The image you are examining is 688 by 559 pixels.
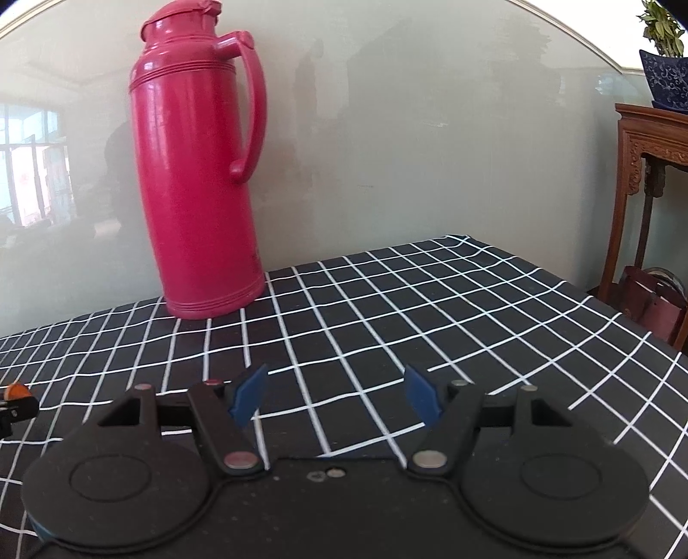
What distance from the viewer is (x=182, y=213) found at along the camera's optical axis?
29.9cm

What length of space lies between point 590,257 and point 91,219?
1201mm

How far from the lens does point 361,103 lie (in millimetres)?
420

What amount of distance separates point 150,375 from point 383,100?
47.4 cm

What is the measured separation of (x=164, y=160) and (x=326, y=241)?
270 mm

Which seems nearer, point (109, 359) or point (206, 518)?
point (206, 518)

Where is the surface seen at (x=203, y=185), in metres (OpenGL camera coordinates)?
(-0.136, 0.108, -0.295)

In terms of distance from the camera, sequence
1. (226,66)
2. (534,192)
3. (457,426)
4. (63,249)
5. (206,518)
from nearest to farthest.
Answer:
1. (206,518)
2. (457,426)
3. (226,66)
4. (63,249)
5. (534,192)

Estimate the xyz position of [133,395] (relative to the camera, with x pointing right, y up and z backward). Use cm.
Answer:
(-6.0, -3.0, -7.6)

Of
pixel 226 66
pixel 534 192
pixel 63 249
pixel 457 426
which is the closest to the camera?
pixel 457 426

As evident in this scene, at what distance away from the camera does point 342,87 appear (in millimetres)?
402

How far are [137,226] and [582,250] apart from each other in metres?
1.047

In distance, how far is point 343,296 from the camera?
14.23 inches

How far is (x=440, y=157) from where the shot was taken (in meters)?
0.490

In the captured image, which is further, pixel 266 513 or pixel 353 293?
pixel 353 293

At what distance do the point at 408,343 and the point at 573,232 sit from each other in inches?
28.96

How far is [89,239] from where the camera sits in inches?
14.25

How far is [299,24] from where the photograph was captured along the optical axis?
0.342 meters

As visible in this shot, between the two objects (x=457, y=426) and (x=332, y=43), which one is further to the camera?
(x=332, y=43)

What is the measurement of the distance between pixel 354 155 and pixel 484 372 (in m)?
0.357

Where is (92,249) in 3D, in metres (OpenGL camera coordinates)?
(-0.361, 0.062, -0.368)

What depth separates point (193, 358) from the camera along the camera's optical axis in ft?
0.887

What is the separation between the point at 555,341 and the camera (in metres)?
0.242
